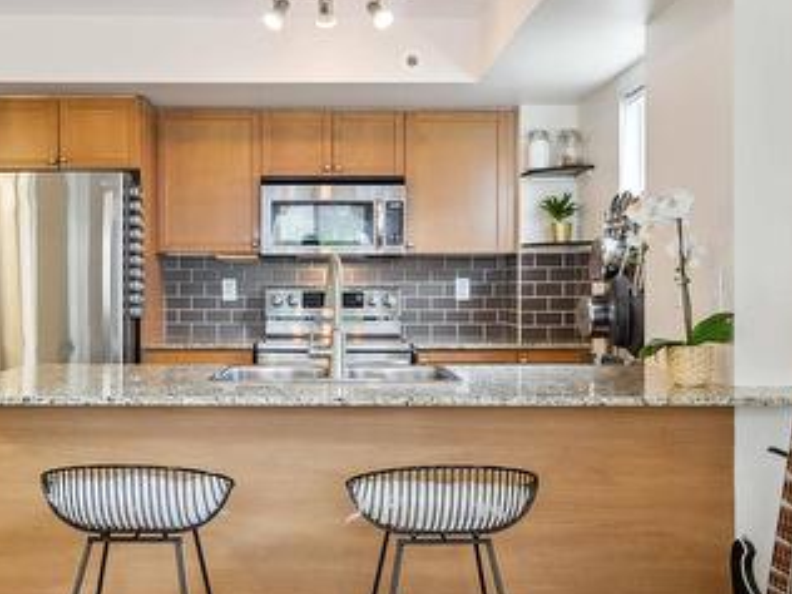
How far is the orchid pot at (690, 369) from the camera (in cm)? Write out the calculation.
Endpoints: (667, 366), (713, 366)
Real size ≈ 13.4 cm
Size in the image = 713 - 667 = 46 px
Focal length ≈ 900 px
Distance from the camera = focal length × real size / size in the image = 900 × 13.4 / 46 = 262.2 cm
